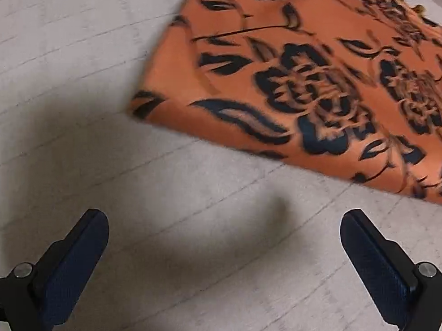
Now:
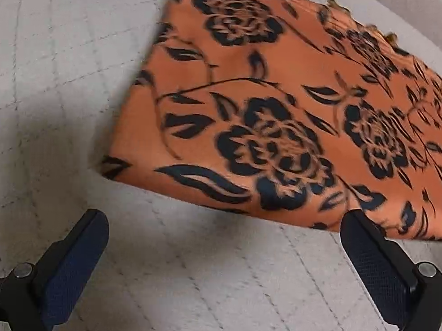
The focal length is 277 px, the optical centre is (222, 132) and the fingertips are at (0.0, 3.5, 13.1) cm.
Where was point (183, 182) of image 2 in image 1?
[220, 118]
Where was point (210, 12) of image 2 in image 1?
out of view
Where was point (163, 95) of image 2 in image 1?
[198, 37]
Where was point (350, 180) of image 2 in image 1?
[390, 129]
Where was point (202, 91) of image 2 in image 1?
[237, 36]
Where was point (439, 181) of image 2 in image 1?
out of view
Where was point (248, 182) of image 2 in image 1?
[288, 121]
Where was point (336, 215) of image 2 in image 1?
[377, 165]
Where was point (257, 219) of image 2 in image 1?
[296, 169]
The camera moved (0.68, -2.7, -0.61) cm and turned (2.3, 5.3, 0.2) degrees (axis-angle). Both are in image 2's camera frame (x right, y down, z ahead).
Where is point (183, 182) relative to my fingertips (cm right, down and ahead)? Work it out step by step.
In image 1: (220, 118)
Lens distortion: small
With the camera's turn undone = (220, 118) rotated by (-2.3, -5.3, -0.2) degrees = (194, 129)
Shift in y = 129 - 182 = -53 px
Pixels from centre = 129 - 132 = -3 px
Depth = (focal length · move down - pixels from centre · move ahead) / shift = (277 · (-2.7) - (-3) · (-0.61)) / (-53) = (-747.9 - 1.83) / (-53) = -749.73 / (-53) = 14.1 cm
Right of the camera = (x - centre x) · depth / focal length = (183 - 222) · 14.1 / 277 = -2.0 cm
Down from the camera = (y - centre y) · depth / focal length = (182 - 132) · 14.1 / 277 = 2.5 cm
From the fingertips = (right, down, depth) - fingertips = (-2.0, 2.5, 14.1) - (0.0, 3.5, 13.1) = (-2.0, -1.0, 1.0) cm
Between the fingers? maybe
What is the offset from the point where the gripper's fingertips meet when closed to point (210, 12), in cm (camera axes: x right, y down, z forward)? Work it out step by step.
In image 1: out of view, so can't triangulate
Depth by eye ≈ 21.1 cm
Right of the camera ≈ -0.9 cm
Down from the camera ≈ -9.8 cm
From the fingertips = (right, down, depth) - fingertips = (-0.9, -9.8, 21.1) - (0.0, 3.5, 13.1) = (-0.9, -13.3, 8.0) cm
Between the fingers? no
